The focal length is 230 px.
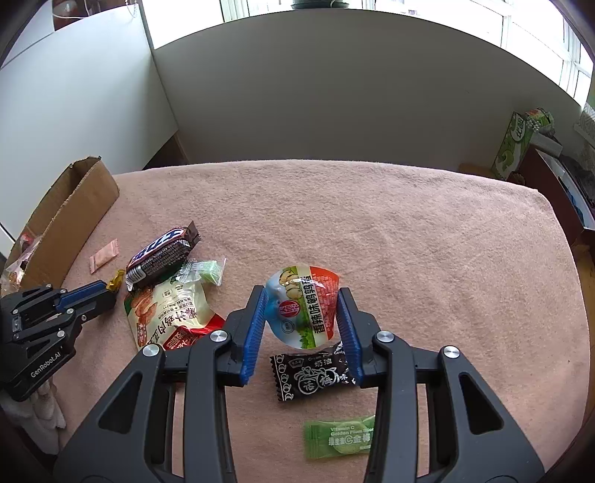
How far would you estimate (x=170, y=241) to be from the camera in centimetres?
15.4

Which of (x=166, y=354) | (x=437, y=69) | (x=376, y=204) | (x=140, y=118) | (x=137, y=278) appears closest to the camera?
(x=166, y=354)

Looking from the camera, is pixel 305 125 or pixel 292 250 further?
pixel 305 125

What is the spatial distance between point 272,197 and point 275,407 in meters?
0.16

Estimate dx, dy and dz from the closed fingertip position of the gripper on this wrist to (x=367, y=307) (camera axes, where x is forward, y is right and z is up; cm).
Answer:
(0.5, 4.2, -1.0)

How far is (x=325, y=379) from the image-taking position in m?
0.10

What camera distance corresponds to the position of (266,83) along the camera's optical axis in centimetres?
51.5

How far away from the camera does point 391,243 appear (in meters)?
0.16

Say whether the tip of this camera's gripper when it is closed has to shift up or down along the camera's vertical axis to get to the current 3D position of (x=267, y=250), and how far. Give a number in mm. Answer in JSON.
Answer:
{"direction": "up", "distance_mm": 25}

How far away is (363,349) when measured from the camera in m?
0.07

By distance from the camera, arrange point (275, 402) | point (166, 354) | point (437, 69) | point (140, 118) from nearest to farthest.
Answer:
point (166, 354) < point (275, 402) < point (437, 69) < point (140, 118)

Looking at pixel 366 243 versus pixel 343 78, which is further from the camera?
pixel 343 78

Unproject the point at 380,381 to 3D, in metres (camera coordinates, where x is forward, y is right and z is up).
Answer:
(0.061, 0.027, -0.048)

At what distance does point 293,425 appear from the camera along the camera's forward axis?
94 millimetres

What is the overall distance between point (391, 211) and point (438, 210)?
47mm

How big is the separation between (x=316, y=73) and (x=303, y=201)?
479mm

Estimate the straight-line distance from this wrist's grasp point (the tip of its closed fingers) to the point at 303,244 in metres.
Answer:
0.05

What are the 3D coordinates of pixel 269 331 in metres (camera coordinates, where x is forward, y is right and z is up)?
(0.132, -0.018, -0.060)

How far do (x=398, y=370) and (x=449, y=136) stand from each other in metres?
0.72

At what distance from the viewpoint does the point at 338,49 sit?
1.361 feet

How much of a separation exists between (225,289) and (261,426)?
3.76 inches

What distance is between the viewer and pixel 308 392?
0.10 meters

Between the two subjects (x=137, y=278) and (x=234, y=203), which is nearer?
(x=137, y=278)

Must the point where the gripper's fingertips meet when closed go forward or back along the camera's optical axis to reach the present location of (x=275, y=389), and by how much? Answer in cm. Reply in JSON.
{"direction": "back", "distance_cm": 2.0}

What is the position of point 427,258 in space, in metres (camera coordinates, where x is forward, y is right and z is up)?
(0.150, 0.095, -0.018)

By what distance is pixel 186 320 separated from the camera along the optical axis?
0.415ft

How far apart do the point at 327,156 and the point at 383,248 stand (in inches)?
23.02
